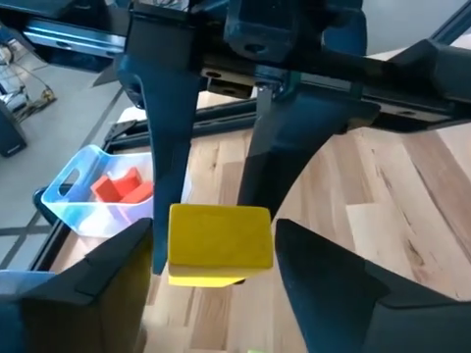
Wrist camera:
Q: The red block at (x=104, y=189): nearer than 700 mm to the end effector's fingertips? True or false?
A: True
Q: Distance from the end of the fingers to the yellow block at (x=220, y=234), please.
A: 0.011 m
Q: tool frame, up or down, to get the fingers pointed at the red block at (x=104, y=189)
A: Down
